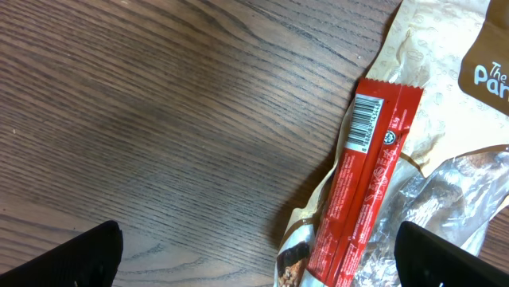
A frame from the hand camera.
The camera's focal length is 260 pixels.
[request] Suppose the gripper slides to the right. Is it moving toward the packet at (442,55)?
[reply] Yep
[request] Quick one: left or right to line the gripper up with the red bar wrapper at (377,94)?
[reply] Right
